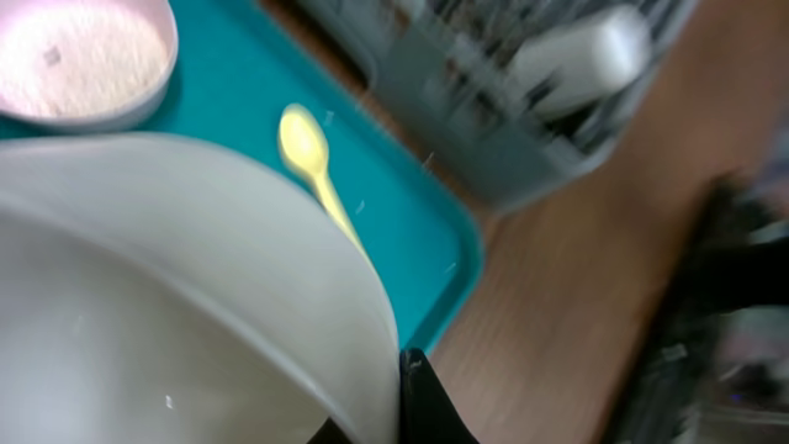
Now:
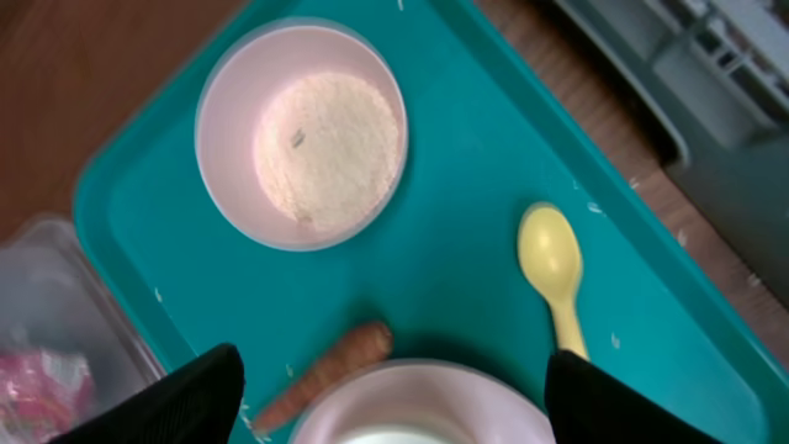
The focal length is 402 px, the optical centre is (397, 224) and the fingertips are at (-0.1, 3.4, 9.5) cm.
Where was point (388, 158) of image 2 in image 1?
[159, 68]
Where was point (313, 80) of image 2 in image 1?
[71, 8]
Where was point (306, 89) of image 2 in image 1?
[62, 15]
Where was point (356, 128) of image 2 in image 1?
[122, 49]
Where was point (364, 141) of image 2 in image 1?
[131, 59]
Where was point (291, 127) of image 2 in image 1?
[44, 46]
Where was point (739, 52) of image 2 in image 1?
out of view
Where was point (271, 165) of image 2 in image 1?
[18, 78]
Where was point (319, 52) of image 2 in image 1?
out of view
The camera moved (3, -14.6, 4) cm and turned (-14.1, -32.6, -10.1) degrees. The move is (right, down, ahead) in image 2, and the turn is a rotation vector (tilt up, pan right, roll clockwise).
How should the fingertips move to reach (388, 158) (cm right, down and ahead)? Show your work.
In image 1: (159, 68)
Lens distortion: small
Corrected for the turn = (159, 68) rotated by (14.1, 32.6, 10.1) degrees = (436, -51)
Shift in y = -51 − 158 = -209 px
Pixels from centre = -51 − 224 = -275 px
Depth = (focal length × move down − pixels from centre × move ahead) / shift = (402 × (-14.6) − (-275) × 4) / (-209) = (-5869.2 − (-1100)) / (-209) = -4769.2 / (-209) = 22.8 cm
Right of the camera = (x − centre x) × depth / focal length = (388 − 397) × 22.8 / 402 = -0.5 cm
Down from the camera = (y − centre y) × depth / focal length = (158 − 224) × 22.8 / 402 = -3.7 cm
From the fingertips = (right, down, depth) − fingertips = (-0.5, -3.7, 22.8) − (-0.1, 3.4, 9.5) = (-0.4, -7.1, 13.3) cm
Would closing now pinch that exact spot? no
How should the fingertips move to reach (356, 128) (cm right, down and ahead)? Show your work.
In image 1: (122, 49)
Lens distortion: small
Corrected for the turn = (122, 49) rotated by (14.1, 32.6, 10.1) degrees = (407, -68)
Shift in y = -68 − 128 = -196 px
Pixels from centre = -68 − 224 = -292 px
Depth = (focal length × move down − pixels from centre × move ahead) / shift = (402 × (-14.6) − (-292) × 4) / (-196) = (-5869.2 − (-1168)) / (-196) = -4701.2 / (-196) = 24.0 cm
Right of the camera = (x − centre x) × depth / focal length = (356 − 397) × 24.0 / 402 = -2.4 cm
Down from the camera = (y − centre y) × depth / focal length = (128 − 224) × 24.0 / 402 = -5.7 cm
From the fingertips = (right, down, depth) − fingertips = (-2.4, -5.7, 24.0) − (-0.1, 3.4, 9.5) = (-2.3, -9.1, 14.5) cm
Would closing now pinch that exact spot? no
